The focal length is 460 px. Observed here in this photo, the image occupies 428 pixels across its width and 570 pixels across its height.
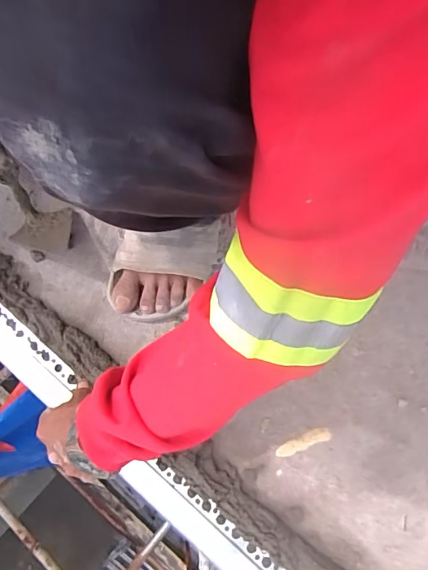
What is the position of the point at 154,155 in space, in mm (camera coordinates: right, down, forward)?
(-24, -52, 187)

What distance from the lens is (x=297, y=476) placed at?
48.4 centimetres

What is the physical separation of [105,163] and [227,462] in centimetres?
38.4

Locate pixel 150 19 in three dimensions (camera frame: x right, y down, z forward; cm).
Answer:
(-2.2, -9.1, 16.1)

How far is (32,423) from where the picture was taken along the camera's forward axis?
2.635m

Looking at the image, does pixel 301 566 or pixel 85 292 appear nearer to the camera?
pixel 301 566

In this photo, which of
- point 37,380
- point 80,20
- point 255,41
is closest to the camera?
point 80,20

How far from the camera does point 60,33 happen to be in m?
0.154

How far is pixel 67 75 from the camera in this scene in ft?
0.518

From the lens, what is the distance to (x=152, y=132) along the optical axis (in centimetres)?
17.7

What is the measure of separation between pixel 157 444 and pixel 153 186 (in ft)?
0.683

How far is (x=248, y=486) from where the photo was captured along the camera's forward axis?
1.545 feet

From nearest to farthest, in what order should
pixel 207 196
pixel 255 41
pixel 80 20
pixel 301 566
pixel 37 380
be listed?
pixel 80 20 < pixel 255 41 < pixel 207 196 < pixel 301 566 < pixel 37 380

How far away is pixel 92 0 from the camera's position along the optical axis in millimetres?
153

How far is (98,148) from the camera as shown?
6.97 inches

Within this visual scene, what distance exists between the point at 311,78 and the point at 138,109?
0.064 meters

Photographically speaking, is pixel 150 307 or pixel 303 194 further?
pixel 150 307

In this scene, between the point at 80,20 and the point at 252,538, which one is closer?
the point at 80,20

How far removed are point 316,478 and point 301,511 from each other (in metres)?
0.037

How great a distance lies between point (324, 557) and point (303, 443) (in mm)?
112

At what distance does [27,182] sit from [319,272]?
47.5cm

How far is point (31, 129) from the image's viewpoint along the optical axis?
17.7 cm

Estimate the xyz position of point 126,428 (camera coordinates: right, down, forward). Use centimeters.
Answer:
(-6.3, 10.4, 32.0)
